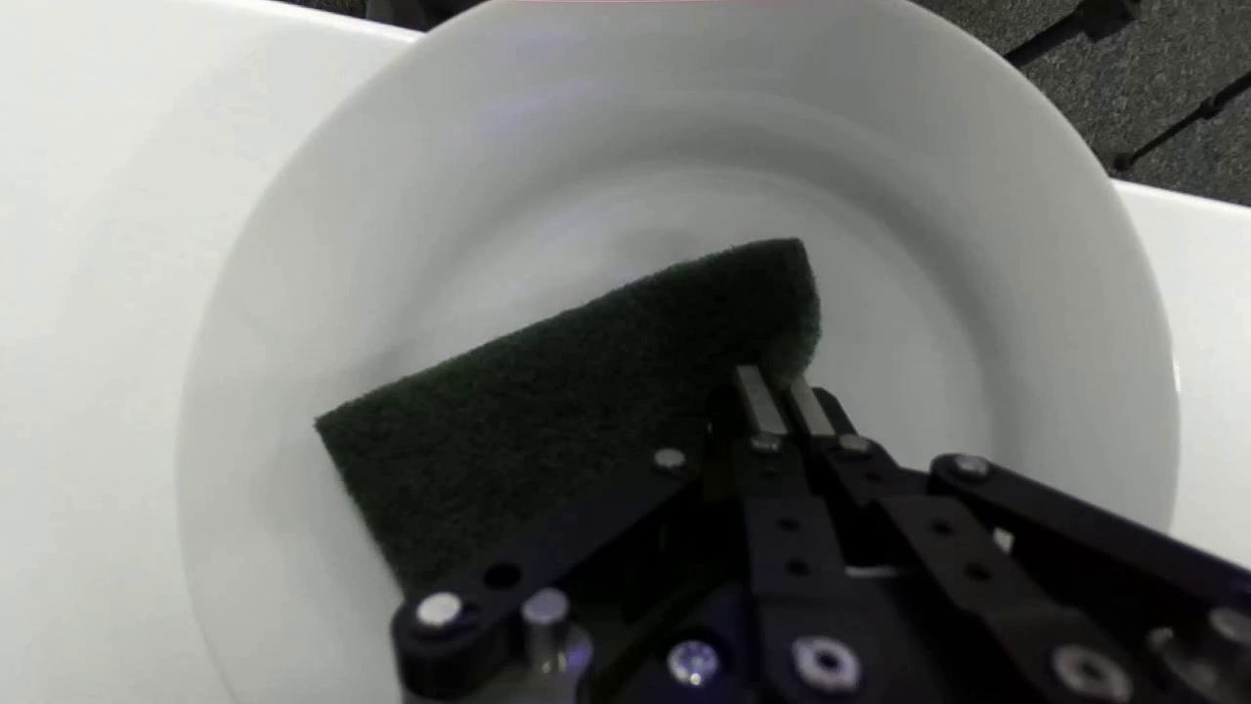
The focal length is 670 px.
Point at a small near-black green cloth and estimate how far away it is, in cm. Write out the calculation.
Pixel: (496, 433)
Opposite edges: (359, 508), (812, 279)
Size in the image = sqrt((812 - 359)**2 + (508 - 279)**2) = 508 px
Actual size ~ 12.6 cm
Distance from the camera = focal length * actual size / size in the image = 670 * 12.6 / 508 = 16.6 cm
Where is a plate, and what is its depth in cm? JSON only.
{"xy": [592, 140], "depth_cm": 16.4}
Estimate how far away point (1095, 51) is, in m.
1.076
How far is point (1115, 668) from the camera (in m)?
0.068
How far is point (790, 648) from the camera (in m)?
0.070
